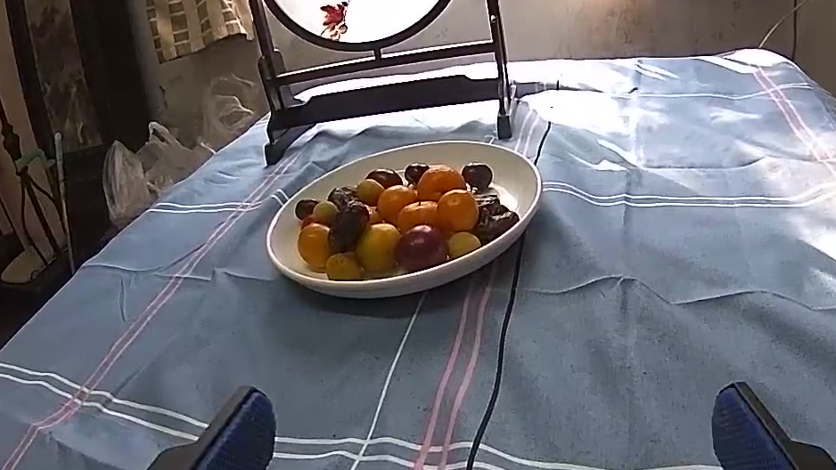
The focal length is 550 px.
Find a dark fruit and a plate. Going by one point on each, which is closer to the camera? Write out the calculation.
Dark fruit: at (350, 222), depth ≈ 42.9 cm
Plate: at (514, 174), depth ≈ 52.8 cm
Depths: 42.9 < 52.8
Closer to the camera: dark fruit
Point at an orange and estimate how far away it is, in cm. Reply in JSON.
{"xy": [454, 206], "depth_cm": 45.0}
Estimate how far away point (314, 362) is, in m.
0.372
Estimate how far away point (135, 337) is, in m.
0.418
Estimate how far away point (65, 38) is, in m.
1.337
